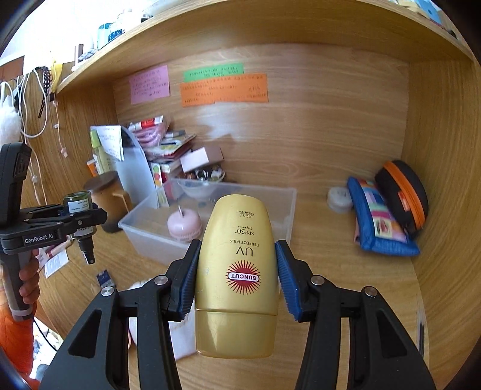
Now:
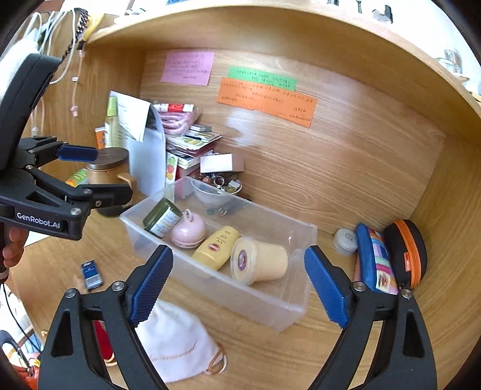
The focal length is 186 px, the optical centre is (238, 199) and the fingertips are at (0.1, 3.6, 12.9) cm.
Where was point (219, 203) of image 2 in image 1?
[207, 194]
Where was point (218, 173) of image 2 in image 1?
[199, 168]
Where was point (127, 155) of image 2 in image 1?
[117, 175]
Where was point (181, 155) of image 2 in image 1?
[162, 162]
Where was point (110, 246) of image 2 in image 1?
[119, 255]
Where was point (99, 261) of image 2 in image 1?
[111, 269]
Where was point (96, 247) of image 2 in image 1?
[107, 259]
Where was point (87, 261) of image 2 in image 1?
[101, 272]
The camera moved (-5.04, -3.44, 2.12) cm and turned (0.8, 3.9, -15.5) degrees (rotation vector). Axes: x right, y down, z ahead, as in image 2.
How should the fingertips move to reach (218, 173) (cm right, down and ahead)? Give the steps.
In image 1: (199, 168)
Lens distortion: small
Without the rotation = (199, 168) rotated by (-0.8, -3.9, 15.5) degrees = (195, 159)
Shift in x = 195 − 218 = -23 px
Pixels from centre = 195 − 238 = -43 px
Depth = (focal length × move right − pixels from centre × move ahead) ÷ shift = (186 × (-5.04) − (-43) × 2.12) ÷ (-23) = (-937.44 − (-91.16)) ÷ (-23) = -846.28 ÷ (-23) = 36.8 cm
Right of the camera = (x − centre x) × depth ÷ focal length = (218 − 238) × 36.8 ÷ 186 = -4.0 cm
Down from the camera = (y − centre y) × depth ÷ focal length = (173 − 199) × 36.8 ÷ 186 = -5.1 cm
From the fingertips = (right, down, depth) − fingertips = (-4.0, -5.1, 36.8) − (0.1, 3.6, 12.9) = (-4.1, -8.7, 23.9) cm
If I closed now, would that point be between the fingertips? no
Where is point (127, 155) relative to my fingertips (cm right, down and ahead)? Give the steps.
In image 1: (117, 175)
Lens distortion: too large to triangulate
Depth by eye ≈ 27.6 cm
Right of the camera ≈ -19.2 cm
Down from the camera ≈ -7.6 cm
From the fingertips = (right, down, depth) − fingertips = (-19.2, -7.6, 27.6) − (0.1, 3.6, 12.9) = (-19.3, -11.2, 14.7) cm
If I closed now, would that point be between the fingertips? no
